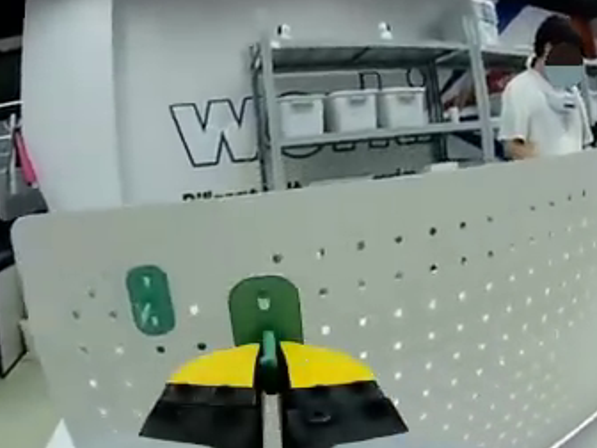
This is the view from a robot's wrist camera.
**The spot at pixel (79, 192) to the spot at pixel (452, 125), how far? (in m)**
2.56

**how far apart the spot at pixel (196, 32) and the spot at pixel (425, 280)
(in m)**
2.73

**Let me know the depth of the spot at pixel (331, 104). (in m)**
2.16

